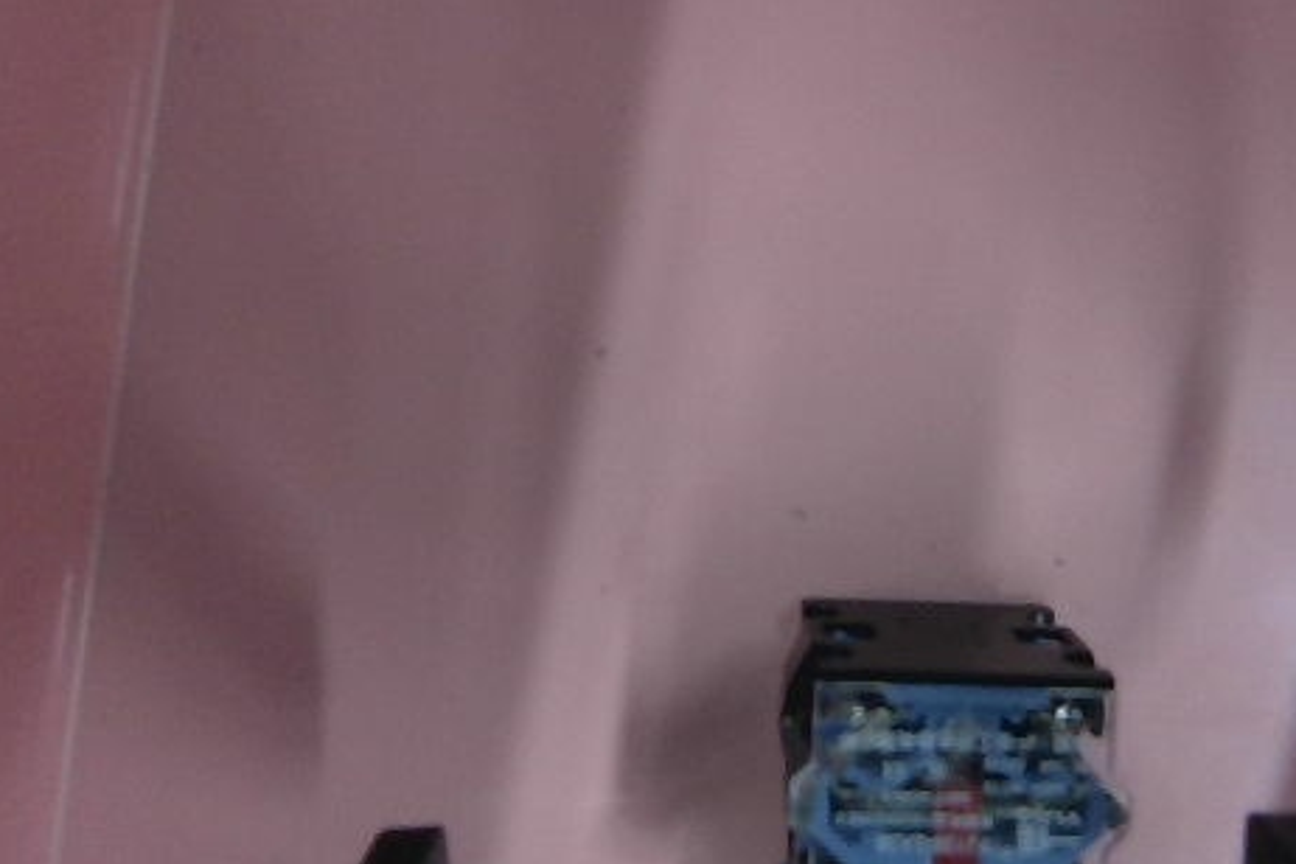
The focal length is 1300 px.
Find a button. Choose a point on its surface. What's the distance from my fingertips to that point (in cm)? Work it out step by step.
Where the fingertips would meet: at (837, 849), depth ≈ 16.0 cm
Button: at (957, 828), depth ≈ 14.1 cm
Ahead = object depth - fingertip depth = 14.1 - 16.0 = -1.9 cm
Right of the fingertips ≈ 1.2 cm
Down from the fingertips ≈ -0.9 cm
Straight-line distance = √(ahead² + right² + down²) = √((-1.9)² + 1.2² + (-0.9)²) = 2.4 cm
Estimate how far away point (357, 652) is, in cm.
16.8
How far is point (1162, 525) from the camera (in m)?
0.17
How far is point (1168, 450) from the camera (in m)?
0.17
